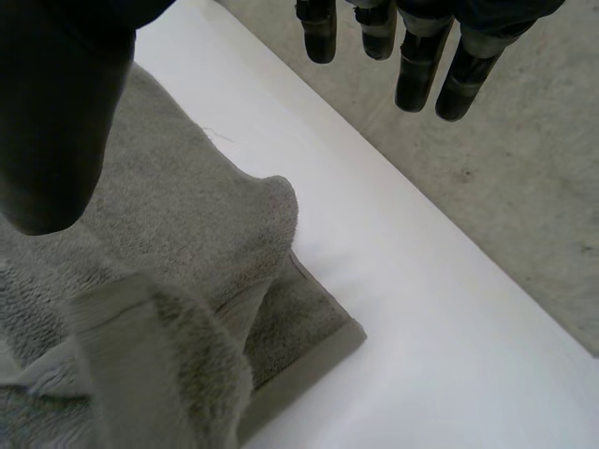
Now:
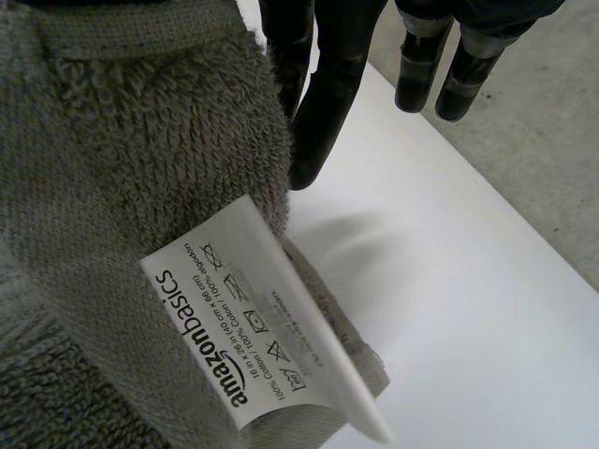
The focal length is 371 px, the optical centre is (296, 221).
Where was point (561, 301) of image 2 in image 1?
[534, 341]
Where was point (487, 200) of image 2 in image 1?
[472, 259]
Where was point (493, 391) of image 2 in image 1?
[489, 419]
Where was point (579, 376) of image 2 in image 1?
[550, 402]
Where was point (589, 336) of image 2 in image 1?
[557, 368]
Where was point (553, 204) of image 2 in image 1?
[524, 259]
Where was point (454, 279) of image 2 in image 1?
[454, 334]
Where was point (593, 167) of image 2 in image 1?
[551, 231]
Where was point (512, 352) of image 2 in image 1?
[500, 388]
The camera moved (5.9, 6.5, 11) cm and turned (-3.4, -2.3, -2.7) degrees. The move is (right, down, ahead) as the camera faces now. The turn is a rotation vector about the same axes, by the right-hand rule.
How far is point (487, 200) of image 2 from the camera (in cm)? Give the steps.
Same point in image 1: (472, 259)
Lens distortion: small
With the camera's turn undone = (472, 259) rotated by (3.4, 2.3, 2.7) degrees = (488, 246)
Disparity in y = 246 - 200 = 46 px
Pixels from centre = 246 - 221 = 25 px
Depth = (focal length * move down - pixels from centre * move ahead) / disparity = (371 * 6.5 - 25 * 11) / 46 = (2411.5 - 275) / 46 = 2136.5 / 46 = 46.4 cm
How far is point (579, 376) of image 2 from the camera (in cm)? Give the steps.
Same point in image 1: (550, 402)
Lens distortion: small
With the camera's turn undone = (550, 402) rotated by (3.4, 2.3, 2.7) degrees = (557, 392)
Disparity in x = 557 - 579 = -22 px
Pixels from centre = 557 - 296 = 261 px
Depth = (focal length * move right - pixels from centre * move ahead) / disparity = (371 * 5.9 - 261 * 11) / (-22) = (2188.9 - 2871) / (-22) = -682.1 / (-22) = 31.0 cm
